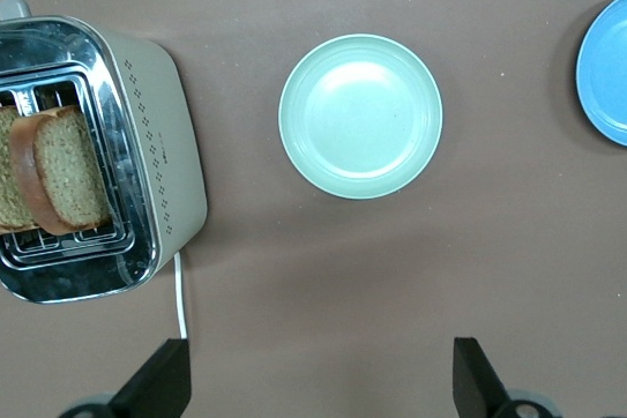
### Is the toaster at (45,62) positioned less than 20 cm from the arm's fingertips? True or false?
false

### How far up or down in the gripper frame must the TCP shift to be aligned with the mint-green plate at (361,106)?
up by 11.6 cm

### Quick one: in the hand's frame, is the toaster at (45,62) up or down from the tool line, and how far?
up by 13.9 cm

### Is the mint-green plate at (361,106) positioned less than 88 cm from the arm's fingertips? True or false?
true

